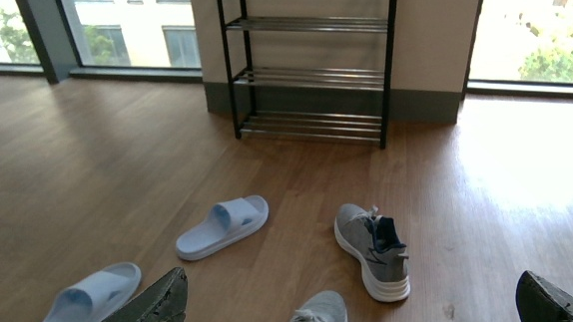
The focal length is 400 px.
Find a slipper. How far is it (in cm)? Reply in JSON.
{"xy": [234, 219], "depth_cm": 86.9}
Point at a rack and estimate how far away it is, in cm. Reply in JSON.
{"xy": [351, 127], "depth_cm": 147.1}
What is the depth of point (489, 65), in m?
1.826
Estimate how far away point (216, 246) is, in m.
0.865
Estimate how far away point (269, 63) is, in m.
1.406
